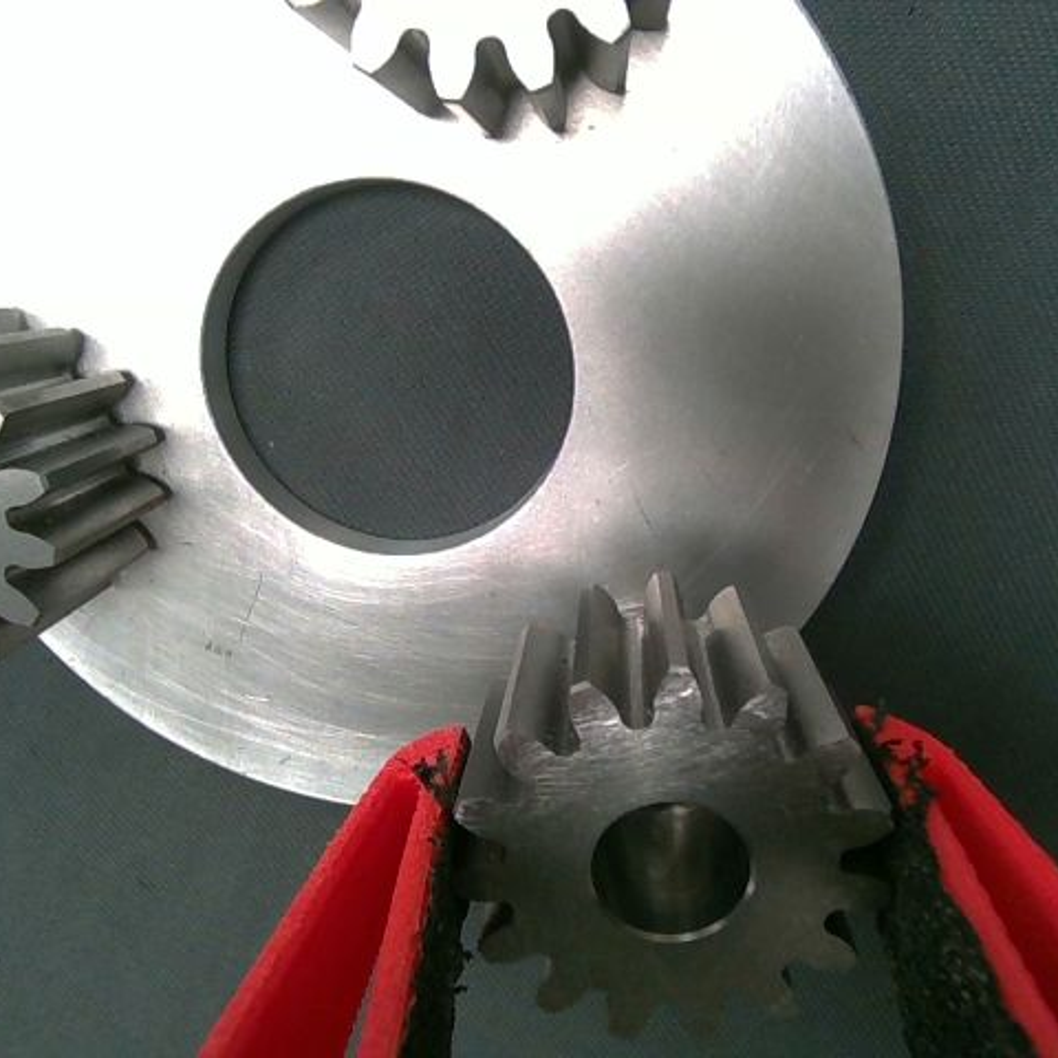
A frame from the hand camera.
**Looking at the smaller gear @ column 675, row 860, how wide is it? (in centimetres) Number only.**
4

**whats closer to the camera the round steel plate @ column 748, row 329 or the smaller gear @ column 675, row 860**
smaller gear

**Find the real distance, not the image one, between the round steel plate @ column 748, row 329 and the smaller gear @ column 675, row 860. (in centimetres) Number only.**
7

